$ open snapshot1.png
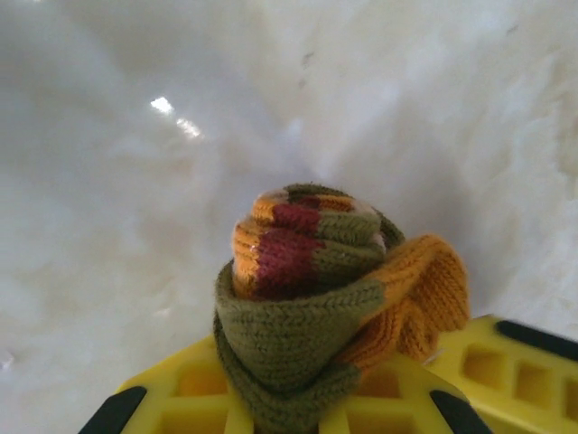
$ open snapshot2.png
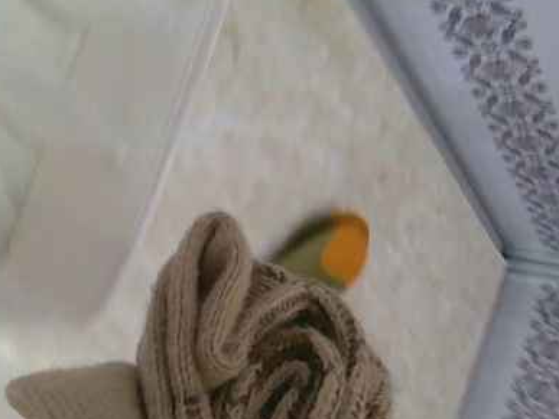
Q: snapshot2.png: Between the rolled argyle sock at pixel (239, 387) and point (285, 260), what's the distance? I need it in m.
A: 0.361
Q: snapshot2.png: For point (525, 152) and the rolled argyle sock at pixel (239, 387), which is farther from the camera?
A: point (525, 152)
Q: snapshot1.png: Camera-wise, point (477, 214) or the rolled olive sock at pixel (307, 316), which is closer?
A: rolled olive sock at pixel (307, 316)
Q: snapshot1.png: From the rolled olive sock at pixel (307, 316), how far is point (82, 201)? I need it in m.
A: 0.060
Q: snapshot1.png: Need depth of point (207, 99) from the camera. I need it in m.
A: 0.085
